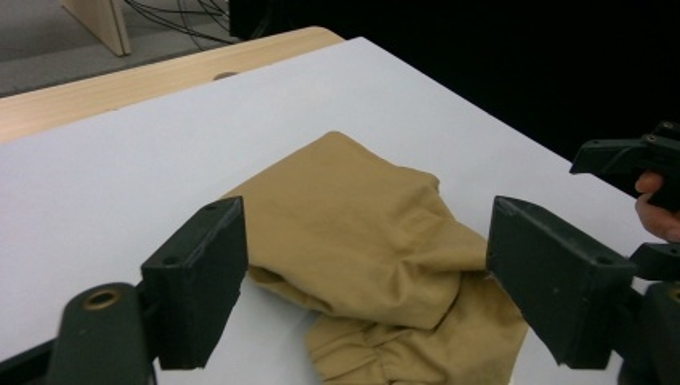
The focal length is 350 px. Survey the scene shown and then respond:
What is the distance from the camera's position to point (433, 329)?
20.6 centimetres

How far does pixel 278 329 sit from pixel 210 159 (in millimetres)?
179

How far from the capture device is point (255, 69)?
1.510ft

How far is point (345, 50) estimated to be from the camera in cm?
55.2

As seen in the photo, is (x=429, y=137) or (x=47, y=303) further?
(x=429, y=137)

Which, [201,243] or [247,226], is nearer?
[201,243]

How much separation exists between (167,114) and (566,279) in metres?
0.387

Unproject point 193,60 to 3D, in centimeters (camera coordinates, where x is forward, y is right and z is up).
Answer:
(48.5, -20.3, 18.5)

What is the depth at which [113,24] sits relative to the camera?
1.446m

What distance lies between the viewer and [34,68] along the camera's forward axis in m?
1.378

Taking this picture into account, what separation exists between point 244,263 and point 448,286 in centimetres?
15.1

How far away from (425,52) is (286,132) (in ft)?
2.673

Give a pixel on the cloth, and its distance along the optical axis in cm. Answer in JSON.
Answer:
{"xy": [361, 241], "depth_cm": 25.2}

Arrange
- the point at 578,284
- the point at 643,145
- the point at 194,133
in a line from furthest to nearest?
the point at 194,133, the point at 643,145, the point at 578,284

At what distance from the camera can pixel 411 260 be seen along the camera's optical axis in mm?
204

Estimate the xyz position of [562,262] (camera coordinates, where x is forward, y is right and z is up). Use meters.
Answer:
(0.072, 0.047, -0.015)

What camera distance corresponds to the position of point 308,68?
1.615 feet

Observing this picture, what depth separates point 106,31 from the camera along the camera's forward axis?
1.501m
